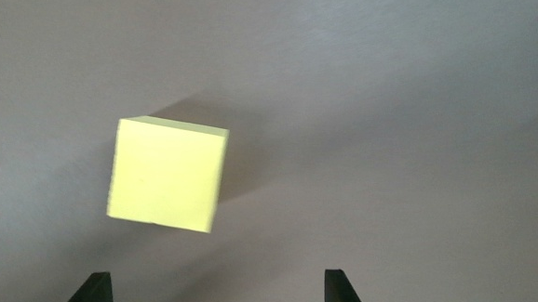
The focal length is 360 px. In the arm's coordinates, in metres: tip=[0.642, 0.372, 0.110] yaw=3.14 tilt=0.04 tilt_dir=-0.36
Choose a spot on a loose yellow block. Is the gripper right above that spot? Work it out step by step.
Loose yellow block: at (168, 173)
Spot straight below the gripper: (231, 209)
Gap right in the image ≈ -0.033 m
Gap up in the image ≈ 0.039 m
Image right, in the arm's axes = (cos(yaw), sin(yaw)) = (cos(3.14), sin(3.14)) = (-1.000, 0.002)
Image up, in the arm's axes = (-sin(yaw), cos(yaw)) = (-0.002, -1.000)
Move = gap right × image right + gap up × image up = -0.033 × (-1.000, 0.002) + 0.039 × (-0.002, -1.000) = (0.033, -0.039) m
New position = tip + move = (0.642, 0.372) + (0.033, -0.039) = (0.675, 0.333) m
Length of the move = √(0.033² + (-0.039)²) = 0.051 m
Lined up (within 0.02 m)? 0.051 ≥ 0.02, so no
